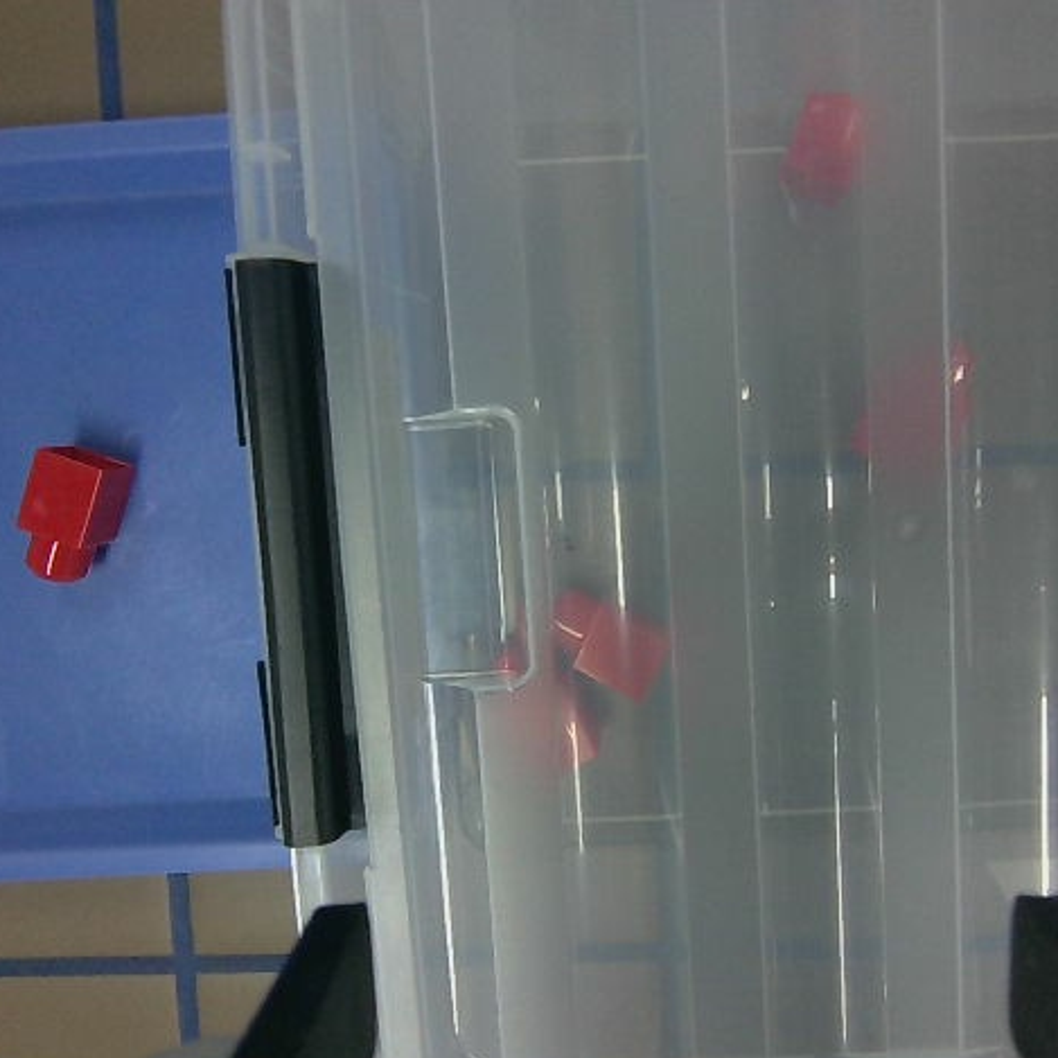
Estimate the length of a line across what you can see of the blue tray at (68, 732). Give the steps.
Physical size ≈ 32.5 cm
Opposite edges: (36, 130), (82, 875)
Size in pixels = sqrt((82 - 36)^2 + (875 - 130)^2) = 746 px
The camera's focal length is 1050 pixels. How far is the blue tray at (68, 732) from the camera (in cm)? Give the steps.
Depth = focal length * physical size / size in pixels = 1050 * 32.5 / 746 = 45.7 cm
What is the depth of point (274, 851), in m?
0.470
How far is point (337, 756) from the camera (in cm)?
30.8
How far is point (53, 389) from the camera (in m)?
0.467
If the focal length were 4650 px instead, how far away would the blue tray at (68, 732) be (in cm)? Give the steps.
Depth = focal length * physical size / size in pixels = 4650 * 32.5 / 746 = 202.6 cm
